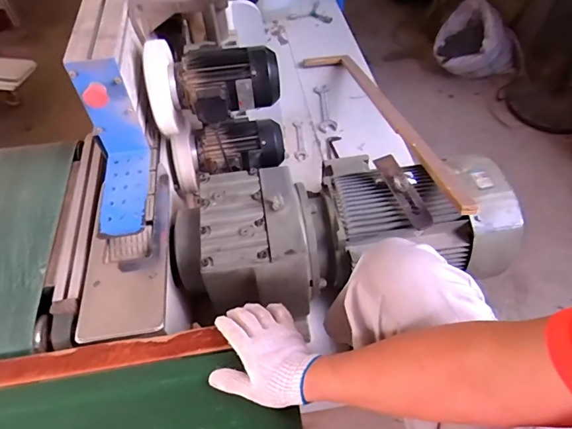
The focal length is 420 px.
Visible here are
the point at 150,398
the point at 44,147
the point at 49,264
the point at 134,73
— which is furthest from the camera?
the point at 44,147

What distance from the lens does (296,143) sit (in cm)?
141.0

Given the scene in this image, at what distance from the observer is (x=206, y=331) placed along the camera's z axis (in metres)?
0.65

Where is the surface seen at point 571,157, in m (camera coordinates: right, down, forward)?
(1.500, -0.301, 2.225)

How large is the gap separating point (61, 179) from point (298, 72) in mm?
1103

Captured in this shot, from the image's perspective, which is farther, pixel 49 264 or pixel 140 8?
pixel 140 8

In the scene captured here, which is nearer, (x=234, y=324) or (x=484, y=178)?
(x=234, y=324)

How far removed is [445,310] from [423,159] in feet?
1.62

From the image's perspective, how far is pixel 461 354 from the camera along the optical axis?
0.40m

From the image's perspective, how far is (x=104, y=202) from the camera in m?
0.76

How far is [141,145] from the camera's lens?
81.9 cm

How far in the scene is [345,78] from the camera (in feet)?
5.14

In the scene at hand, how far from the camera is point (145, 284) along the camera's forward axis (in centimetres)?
74.9

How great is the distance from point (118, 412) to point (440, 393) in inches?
16.58

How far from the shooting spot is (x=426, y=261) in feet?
1.71

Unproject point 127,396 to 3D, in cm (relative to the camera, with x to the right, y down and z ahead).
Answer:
(-22.0, 25.3, 58.7)

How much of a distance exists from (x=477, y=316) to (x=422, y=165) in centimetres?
47.4

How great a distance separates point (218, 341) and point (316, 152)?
869 mm

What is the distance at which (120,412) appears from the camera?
0.57 metres

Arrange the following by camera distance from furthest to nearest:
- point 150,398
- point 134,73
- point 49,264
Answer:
point 134,73
point 49,264
point 150,398

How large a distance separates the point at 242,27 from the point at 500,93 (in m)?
2.05

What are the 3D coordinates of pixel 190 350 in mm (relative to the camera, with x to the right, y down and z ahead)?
(-141, 201, 625)

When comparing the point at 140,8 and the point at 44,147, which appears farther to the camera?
the point at 44,147
